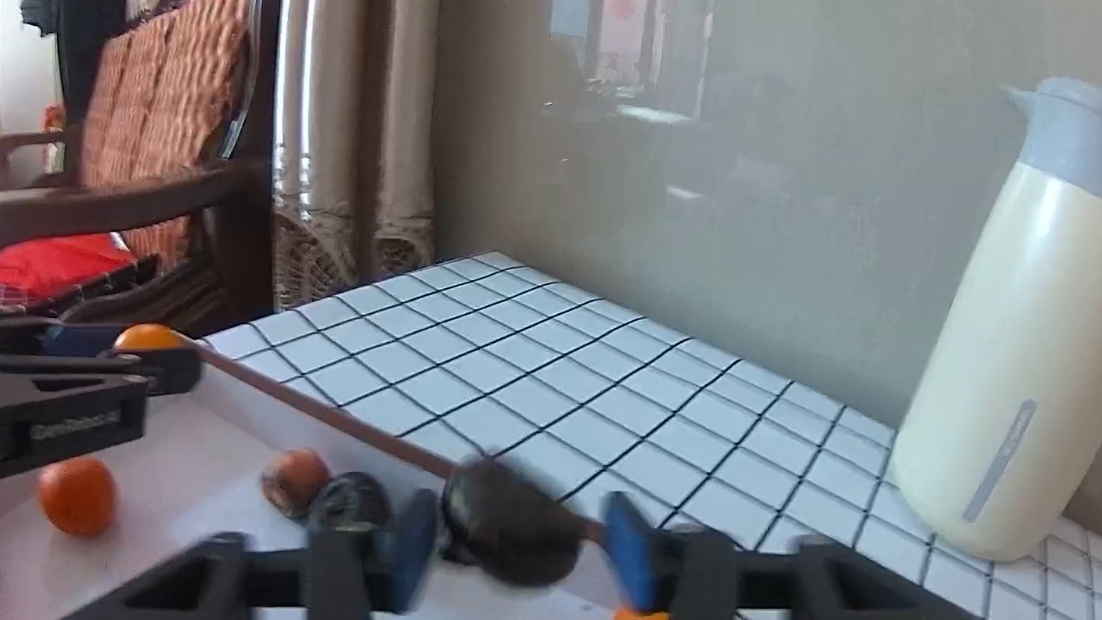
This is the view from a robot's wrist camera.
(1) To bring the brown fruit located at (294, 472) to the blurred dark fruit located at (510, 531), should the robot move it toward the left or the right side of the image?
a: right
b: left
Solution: a
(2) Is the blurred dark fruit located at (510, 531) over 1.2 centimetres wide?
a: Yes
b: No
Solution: a
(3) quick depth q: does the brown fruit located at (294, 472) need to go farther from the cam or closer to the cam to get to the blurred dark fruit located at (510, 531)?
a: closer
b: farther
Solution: a
